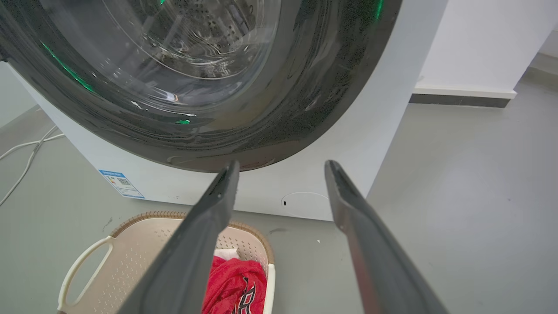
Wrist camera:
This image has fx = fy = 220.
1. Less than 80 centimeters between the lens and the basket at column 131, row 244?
Yes.
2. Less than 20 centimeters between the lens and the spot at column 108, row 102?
No.
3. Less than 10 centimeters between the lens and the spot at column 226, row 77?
No.
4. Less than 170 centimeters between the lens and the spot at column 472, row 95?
Yes.
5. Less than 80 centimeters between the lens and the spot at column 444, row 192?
Yes.
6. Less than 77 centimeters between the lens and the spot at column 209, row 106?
Yes.
